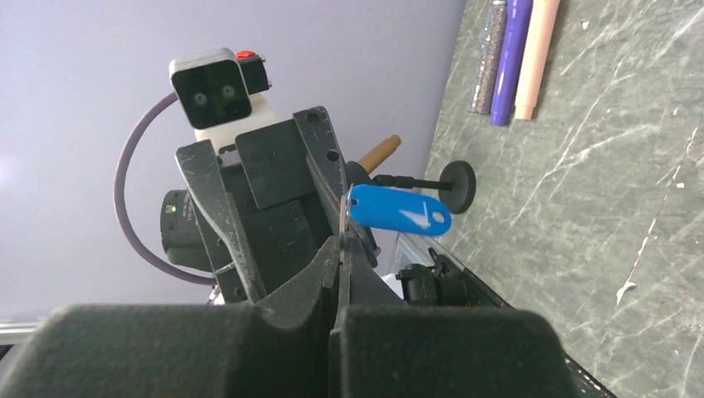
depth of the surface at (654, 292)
396 mm
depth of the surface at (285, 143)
227 mm
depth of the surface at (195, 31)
672 mm
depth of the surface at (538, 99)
566 mm
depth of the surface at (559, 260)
511 mm
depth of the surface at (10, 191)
665 mm
